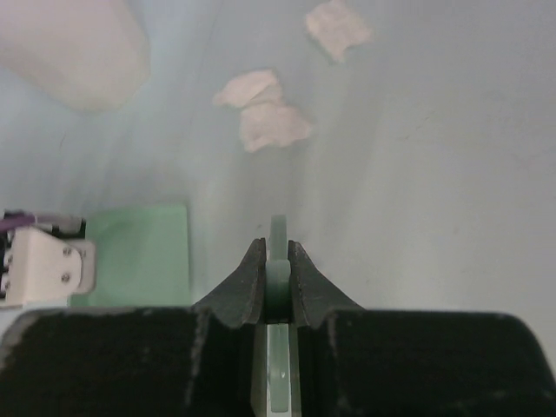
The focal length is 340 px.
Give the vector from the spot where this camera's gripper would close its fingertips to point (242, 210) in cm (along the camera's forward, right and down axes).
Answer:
(27.9, -4.8, -1.7)

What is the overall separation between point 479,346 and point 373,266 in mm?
366

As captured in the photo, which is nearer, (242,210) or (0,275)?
(0,275)

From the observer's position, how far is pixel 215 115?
47.1 cm

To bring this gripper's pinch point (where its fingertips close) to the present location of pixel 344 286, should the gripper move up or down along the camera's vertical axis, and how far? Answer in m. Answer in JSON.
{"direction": "down", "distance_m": 0.068}

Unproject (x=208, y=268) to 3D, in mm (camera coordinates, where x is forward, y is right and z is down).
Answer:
(417, -91, 71)

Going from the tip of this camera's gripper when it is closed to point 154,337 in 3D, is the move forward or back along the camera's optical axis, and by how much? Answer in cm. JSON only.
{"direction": "back", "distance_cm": 11.6}

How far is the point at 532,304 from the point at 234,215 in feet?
1.120

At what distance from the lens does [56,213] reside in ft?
1.558

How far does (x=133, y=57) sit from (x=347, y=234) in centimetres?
38.1

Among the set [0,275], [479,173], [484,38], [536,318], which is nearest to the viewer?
[0,275]

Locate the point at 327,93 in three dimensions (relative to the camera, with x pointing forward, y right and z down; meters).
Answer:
(0.450, 0.061, -0.156)

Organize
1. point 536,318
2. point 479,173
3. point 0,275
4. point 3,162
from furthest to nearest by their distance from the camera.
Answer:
1. point 3,162
2. point 479,173
3. point 536,318
4. point 0,275

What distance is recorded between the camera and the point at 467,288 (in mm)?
362

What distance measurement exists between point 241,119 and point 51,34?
0.745 ft

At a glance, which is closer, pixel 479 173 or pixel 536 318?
pixel 536 318

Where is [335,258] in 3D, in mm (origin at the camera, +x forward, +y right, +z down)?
(395, 62, 55)

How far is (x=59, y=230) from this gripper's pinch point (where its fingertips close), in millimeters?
203

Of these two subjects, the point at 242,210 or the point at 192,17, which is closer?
the point at 242,210

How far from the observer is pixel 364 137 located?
16.77 inches

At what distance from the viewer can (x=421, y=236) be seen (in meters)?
0.384

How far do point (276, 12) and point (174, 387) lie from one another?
0.558 m

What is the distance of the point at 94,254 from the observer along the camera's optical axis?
0.268 meters

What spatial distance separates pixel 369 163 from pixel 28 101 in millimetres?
540

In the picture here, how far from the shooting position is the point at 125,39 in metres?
0.448

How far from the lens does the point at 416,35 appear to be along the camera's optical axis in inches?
17.75

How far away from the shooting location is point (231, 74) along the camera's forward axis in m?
0.484
